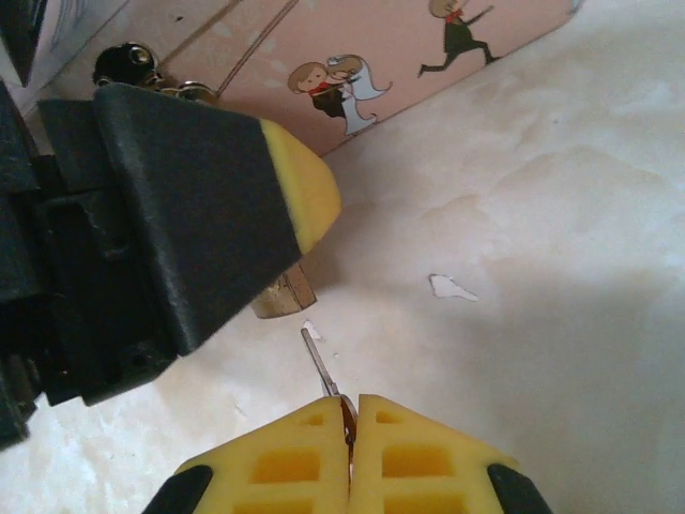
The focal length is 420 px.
The z-distance from the camera to the padlock seen at x=283, y=296 is 13.1 cm.
Of pixel x=459, y=78 and pixel x=552, y=182, the one with the larger depth is pixel x=459, y=78.
A string stretched from the padlock seen at x=283, y=296 to the key seen at x=321, y=364 would measure 3.2 cm.
The depth of the key seen at x=321, y=364 minus the depth of pixel x=211, y=136 comes out to 4.8 cm.
The camera depth at pixel x=674, y=364 is 9.4 cm.
Of pixel x=612, y=54 and pixel x=326, y=420, the camera is closer to pixel x=326, y=420.
The image puts pixel x=140, y=50 at a depth of 10.7 cm.
